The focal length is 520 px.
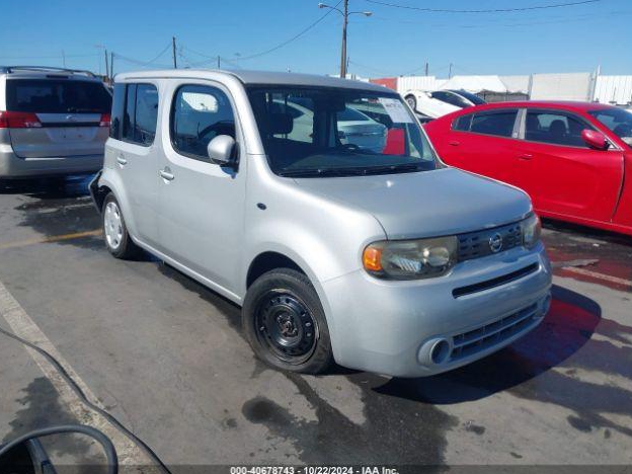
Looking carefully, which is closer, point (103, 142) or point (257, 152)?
point (257, 152)

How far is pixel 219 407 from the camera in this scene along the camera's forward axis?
2.91m

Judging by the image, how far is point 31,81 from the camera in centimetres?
752

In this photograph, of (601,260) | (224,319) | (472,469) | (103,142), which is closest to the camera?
(472,469)

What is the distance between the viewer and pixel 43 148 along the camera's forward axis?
7.54 meters

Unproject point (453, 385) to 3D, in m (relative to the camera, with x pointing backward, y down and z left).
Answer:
(-3.19, 0.91, -0.84)

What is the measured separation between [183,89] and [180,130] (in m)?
0.31

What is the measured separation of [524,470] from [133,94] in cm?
419

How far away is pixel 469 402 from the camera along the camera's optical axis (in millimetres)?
3010

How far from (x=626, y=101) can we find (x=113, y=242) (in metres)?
40.3

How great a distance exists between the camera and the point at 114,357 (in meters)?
3.42

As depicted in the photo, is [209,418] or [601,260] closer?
[209,418]

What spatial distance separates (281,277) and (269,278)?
10 centimetres

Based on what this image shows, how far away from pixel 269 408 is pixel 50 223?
5.14 meters

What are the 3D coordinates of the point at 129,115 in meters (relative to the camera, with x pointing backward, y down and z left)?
(-4.77, -1.11, 1.71)

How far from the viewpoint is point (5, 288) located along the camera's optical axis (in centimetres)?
456

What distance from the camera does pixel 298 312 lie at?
3037mm

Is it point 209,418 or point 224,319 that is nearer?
point 209,418

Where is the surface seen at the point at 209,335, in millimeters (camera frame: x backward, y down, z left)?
(-3730, 706, 763)

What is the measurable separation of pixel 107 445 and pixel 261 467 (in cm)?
70

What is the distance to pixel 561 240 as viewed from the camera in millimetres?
6340

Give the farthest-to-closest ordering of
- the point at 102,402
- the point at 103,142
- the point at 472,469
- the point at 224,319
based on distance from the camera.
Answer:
the point at 103,142 → the point at 224,319 → the point at 102,402 → the point at 472,469

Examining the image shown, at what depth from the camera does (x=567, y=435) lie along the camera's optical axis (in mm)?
2753
